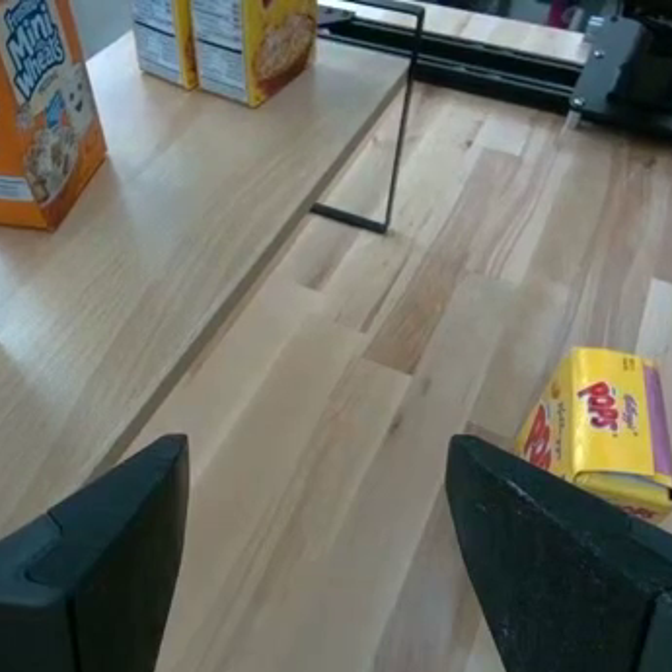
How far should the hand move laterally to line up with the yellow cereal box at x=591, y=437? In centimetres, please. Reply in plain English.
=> 12.3 cm to the right or so.
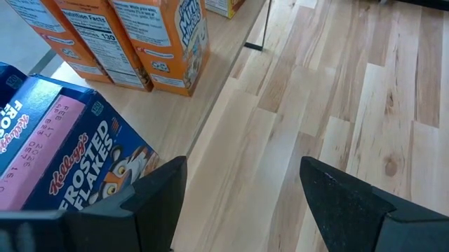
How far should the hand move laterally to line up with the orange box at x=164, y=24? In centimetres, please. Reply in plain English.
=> 5.4 cm to the left or so.
